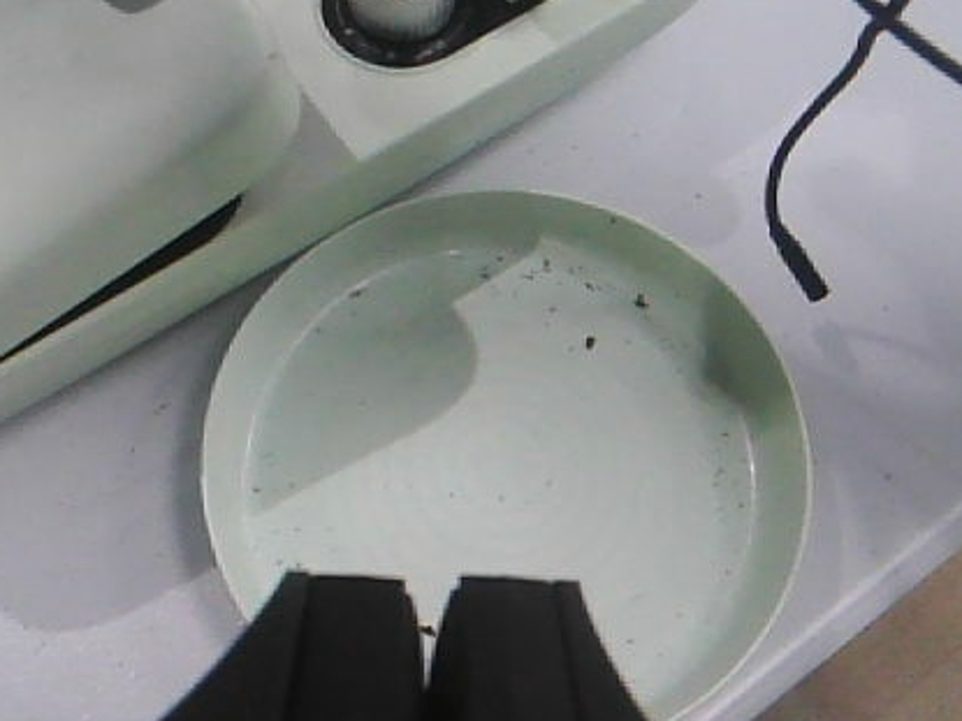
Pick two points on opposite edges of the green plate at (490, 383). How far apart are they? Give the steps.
Real size ~ 18.3 cm
Edge pixels: (226, 359), (804, 512)
Size in the image = sqrt((804 - 226)**2 + (512 - 359)**2) = 598 px
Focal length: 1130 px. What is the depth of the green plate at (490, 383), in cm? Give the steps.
Depth = focal length * real size / size in the image = 1130 * 18.3 / 598 = 34.6 cm
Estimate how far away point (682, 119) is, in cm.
41.7
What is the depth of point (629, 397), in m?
0.369
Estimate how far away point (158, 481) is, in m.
0.361
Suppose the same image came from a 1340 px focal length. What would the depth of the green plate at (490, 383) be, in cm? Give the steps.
Depth = focal length * real size / size in the image = 1340 * 18.3 / 598 = 41.0 cm
